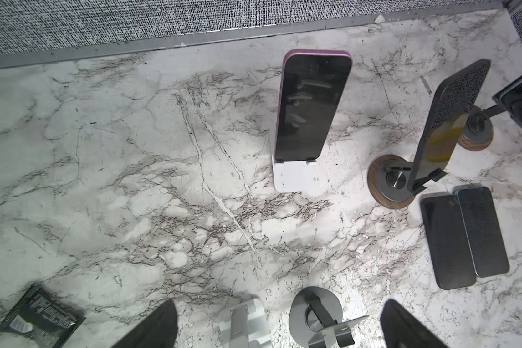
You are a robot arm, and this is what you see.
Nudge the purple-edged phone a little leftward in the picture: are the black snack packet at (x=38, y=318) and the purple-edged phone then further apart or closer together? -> closer together
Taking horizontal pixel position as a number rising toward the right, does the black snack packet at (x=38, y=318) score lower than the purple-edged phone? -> yes
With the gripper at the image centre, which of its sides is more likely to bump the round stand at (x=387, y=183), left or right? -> right
